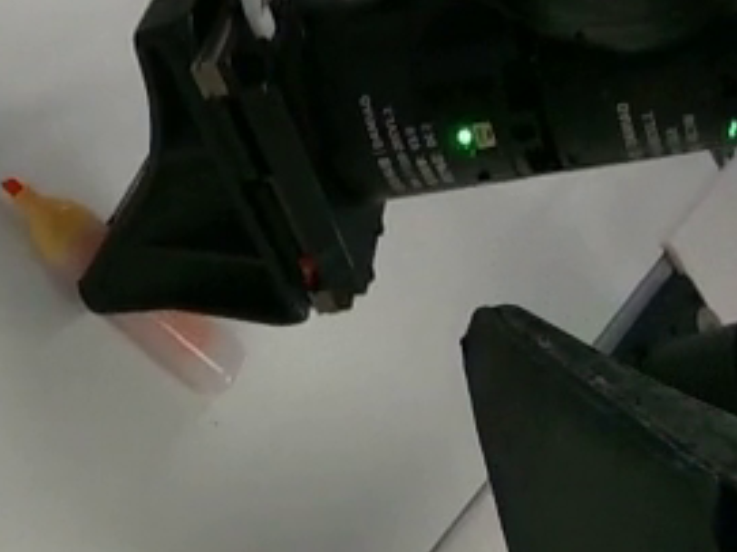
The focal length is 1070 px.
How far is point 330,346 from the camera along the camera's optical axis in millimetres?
424

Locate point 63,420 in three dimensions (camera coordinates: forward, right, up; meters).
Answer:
(0.326, -0.095, -0.045)

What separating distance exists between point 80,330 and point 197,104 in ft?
0.368

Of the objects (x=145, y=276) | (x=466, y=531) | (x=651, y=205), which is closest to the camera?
(x=145, y=276)

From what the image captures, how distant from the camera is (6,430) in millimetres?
310

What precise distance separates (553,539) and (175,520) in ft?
0.794

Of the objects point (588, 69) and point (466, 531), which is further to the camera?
point (466, 531)

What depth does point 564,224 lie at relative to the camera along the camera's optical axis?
0.581 meters

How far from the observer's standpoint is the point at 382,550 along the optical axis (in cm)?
40.9

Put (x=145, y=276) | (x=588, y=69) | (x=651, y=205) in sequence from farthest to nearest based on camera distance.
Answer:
(x=651, y=205) > (x=145, y=276) > (x=588, y=69)

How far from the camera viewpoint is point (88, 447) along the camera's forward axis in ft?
1.079

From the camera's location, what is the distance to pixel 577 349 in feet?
0.409

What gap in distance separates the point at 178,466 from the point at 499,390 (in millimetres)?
230

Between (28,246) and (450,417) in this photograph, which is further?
(450,417)

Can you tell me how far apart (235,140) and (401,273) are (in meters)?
0.212

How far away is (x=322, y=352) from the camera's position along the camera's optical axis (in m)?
0.419

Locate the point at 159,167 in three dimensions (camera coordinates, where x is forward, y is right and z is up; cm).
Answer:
(28.7, -5.8, 3.0)

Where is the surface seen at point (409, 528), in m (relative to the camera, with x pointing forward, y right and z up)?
(0.423, 0.014, -0.097)

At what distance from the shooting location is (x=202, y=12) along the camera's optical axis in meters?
0.252

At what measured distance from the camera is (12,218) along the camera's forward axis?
33.3cm

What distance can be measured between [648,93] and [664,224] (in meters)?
0.429

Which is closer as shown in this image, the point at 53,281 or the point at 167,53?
the point at 167,53

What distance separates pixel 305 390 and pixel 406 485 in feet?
0.194
